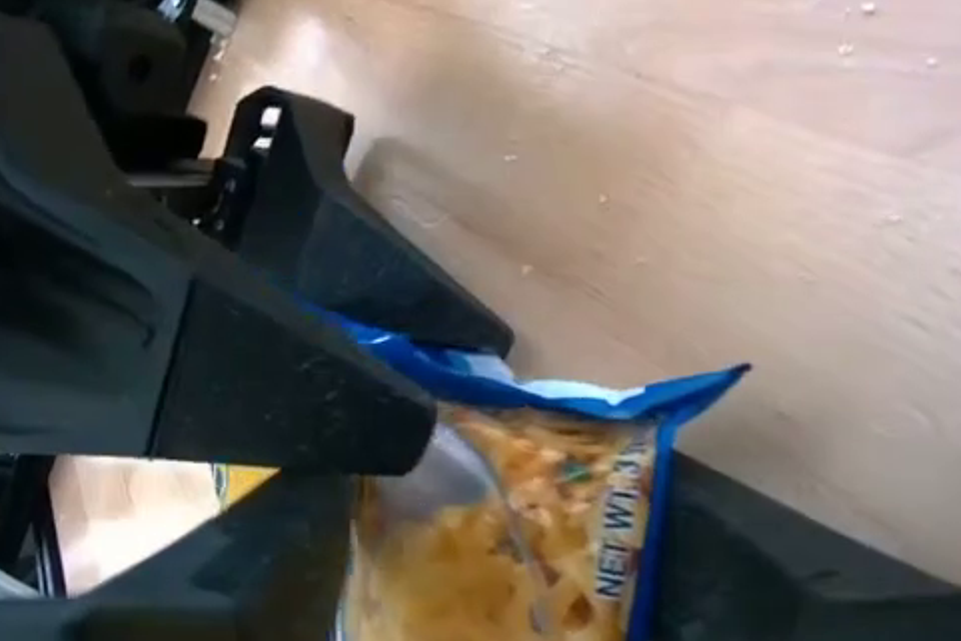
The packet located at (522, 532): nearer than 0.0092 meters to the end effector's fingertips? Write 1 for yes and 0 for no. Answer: 0
